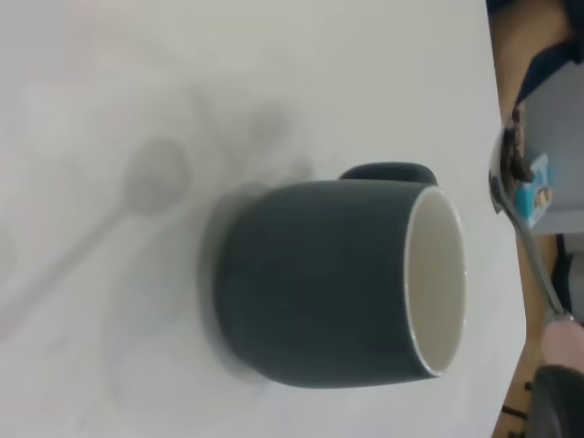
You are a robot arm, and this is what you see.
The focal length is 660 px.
The real width of the grey cup near (322,278) is roughly 11.7 cm.
The camera is separated from the grey cup near (322,278) by 24.9 cm.
